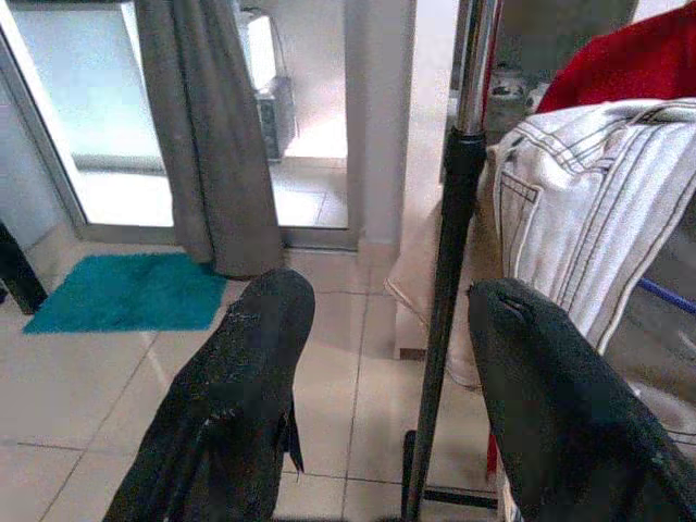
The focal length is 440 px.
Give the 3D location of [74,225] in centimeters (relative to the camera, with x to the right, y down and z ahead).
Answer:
(-91.7, -12.5, 143.1)

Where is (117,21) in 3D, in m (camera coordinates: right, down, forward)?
(-0.583, -0.601, 1.074)

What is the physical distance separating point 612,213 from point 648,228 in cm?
2.1

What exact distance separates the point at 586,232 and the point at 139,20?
974 millimetres

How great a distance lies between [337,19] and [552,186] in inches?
36.63

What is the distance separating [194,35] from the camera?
88.0 cm

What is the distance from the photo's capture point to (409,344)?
1014mm

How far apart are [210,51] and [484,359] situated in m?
0.982

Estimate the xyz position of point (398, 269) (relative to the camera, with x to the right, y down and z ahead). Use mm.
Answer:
(56, 7, 538)

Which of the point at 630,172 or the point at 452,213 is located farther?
the point at 452,213

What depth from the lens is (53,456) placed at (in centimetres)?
90.4

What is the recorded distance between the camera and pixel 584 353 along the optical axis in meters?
0.068

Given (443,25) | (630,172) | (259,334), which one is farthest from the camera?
(443,25)

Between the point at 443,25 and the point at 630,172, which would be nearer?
the point at 630,172

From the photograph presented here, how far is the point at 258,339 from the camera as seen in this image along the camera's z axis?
71 millimetres

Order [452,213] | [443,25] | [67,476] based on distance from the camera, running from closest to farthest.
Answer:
[452,213] → [443,25] → [67,476]

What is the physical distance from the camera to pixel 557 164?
0.291 metres

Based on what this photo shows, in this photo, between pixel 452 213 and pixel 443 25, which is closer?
pixel 452 213

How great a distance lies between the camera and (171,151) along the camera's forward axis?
3.335ft

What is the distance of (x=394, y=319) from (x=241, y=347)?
3.643ft

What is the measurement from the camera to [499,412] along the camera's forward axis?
81mm

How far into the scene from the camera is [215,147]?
1003mm

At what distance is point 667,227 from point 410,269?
28.5 centimetres
